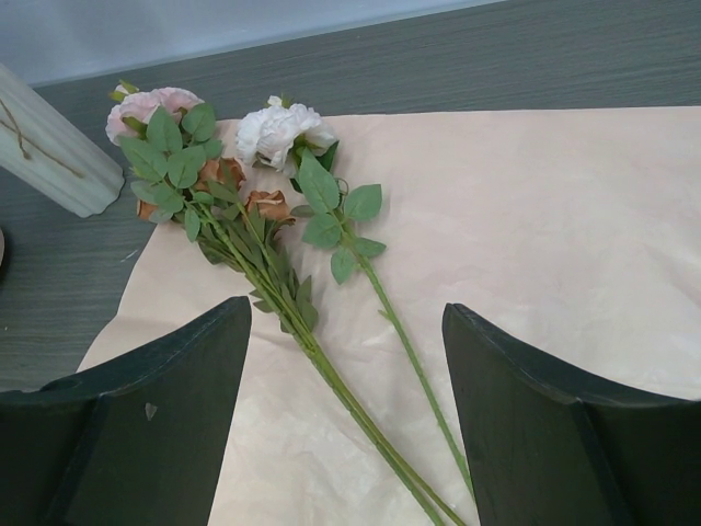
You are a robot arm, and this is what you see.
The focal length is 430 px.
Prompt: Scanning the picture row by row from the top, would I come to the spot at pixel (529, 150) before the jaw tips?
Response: yes

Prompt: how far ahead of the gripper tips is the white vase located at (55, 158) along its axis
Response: 285 millimetres

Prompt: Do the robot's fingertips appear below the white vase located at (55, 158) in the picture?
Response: yes

